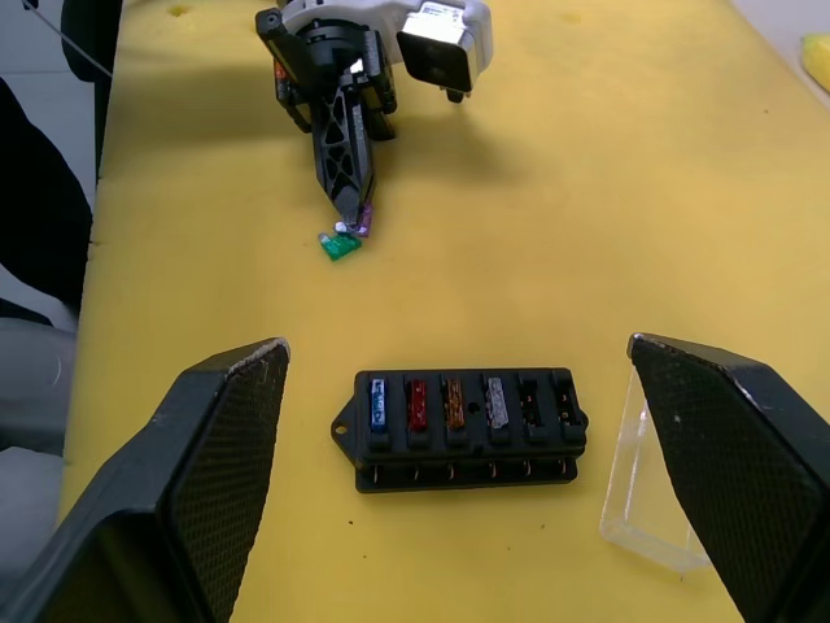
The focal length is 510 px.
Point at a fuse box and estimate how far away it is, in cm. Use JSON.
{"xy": [468, 430], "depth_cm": 18.9}
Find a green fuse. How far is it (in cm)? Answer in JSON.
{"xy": [340, 245], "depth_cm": 25.0}
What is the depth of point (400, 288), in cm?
24.6
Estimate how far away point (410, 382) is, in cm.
19.5
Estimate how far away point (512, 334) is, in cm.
24.2
